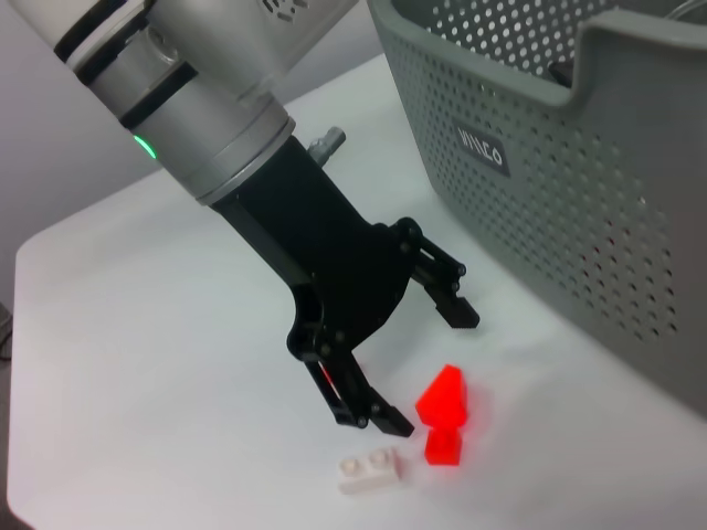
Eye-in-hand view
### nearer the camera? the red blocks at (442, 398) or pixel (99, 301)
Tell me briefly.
Looks like the red blocks at (442, 398).

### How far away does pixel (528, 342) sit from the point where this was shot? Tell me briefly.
Around 37.7 cm.

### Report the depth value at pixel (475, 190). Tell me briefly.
39.3 cm.

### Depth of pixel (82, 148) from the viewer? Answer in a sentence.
Pixel (82, 148) sits about 80.3 cm away.

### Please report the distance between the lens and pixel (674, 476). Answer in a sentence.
I'd estimate 29.3 cm.

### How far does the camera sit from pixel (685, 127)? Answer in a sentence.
Its depth is about 20.6 cm.

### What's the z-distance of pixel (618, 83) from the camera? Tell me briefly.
22.0 cm from the camera.

